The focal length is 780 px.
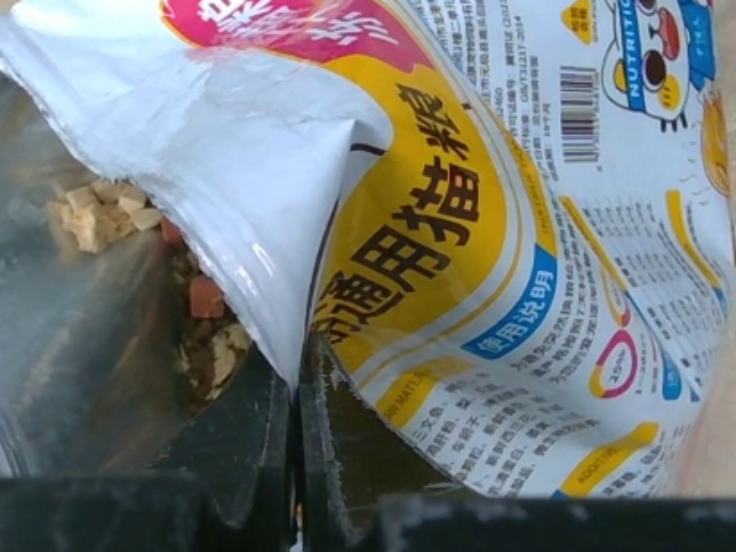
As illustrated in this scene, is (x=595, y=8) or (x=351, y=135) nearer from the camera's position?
(x=351, y=135)

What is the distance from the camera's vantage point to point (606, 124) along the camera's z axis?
251 millimetres

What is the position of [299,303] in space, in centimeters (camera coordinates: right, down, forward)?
(-1.1, 0.4, 11.9)

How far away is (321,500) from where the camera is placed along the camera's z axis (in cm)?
7.7

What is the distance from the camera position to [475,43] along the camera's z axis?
0.22m

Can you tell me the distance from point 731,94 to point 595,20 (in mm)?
181

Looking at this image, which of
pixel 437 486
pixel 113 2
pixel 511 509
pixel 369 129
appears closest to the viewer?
pixel 511 509

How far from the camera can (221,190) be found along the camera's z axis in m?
0.12

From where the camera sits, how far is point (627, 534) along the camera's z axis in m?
0.04

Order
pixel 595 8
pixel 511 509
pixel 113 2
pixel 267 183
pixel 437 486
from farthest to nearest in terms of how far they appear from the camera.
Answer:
pixel 595 8
pixel 113 2
pixel 267 183
pixel 437 486
pixel 511 509

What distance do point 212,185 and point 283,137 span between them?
1.7 centimetres

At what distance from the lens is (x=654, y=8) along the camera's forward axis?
28.0 cm

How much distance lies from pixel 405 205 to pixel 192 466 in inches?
3.42

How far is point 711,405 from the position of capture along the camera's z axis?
39.5 centimetres

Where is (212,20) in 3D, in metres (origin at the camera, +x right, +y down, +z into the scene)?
(-0.040, -0.066, 0.196)

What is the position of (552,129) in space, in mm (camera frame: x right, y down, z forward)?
(55, -44, 237)

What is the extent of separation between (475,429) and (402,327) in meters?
0.04

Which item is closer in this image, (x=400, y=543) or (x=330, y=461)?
(x=400, y=543)

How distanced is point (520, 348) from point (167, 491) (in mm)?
164

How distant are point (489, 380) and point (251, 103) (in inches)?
3.72

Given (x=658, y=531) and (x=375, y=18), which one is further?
(x=375, y=18)

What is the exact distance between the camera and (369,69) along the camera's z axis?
6.20 inches

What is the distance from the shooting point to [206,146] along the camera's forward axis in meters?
0.13
